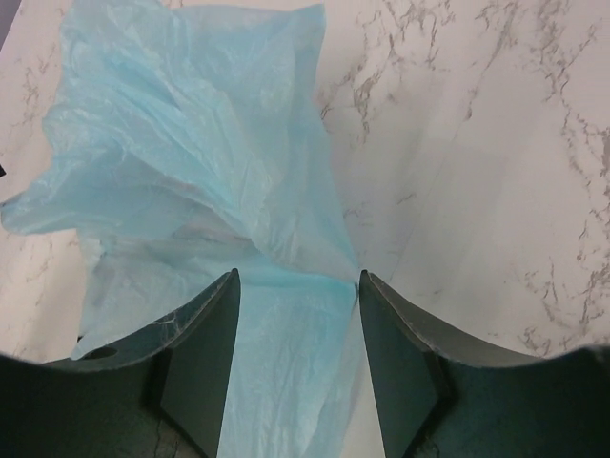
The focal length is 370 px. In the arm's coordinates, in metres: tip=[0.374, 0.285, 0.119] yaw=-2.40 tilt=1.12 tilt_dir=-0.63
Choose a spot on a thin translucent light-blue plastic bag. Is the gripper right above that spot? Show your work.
Thin translucent light-blue plastic bag: at (189, 176)
Going straight down, the gripper lands at: (363, 293)
Error right in the picture ~ -0.069 m
Error up in the picture ~ 0.061 m
Picture right, in the arm's axes = (cos(yaw), sin(yaw)) = (cos(-2.40), sin(-2.40)) = (-0.737, -0.675)
Picture up, in the arm's axes = (-sin(yaw), cos(yaw)) = (0.675, -0.737)
Move = error right * picture right + error up * picture up = -0.069 * (-0.737, -0.675) + 0.061 * (0.675, -0.737) = (0.092, 0.002) m
New position = tip + move = (0.374, 0.285) + (0.092, 0.002) = (0.466, 0.287) m
Distance to move = sqrt(0.092**2 + 0.002**2) = 0.092 m
Lined up (within 0.02 m)? 0.092 >= 0.02, so no
